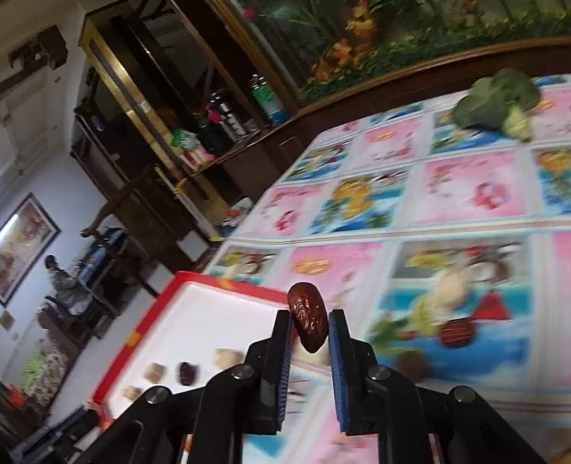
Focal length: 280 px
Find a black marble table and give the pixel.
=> I can't see the black marble table here.
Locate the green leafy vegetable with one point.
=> 498,100
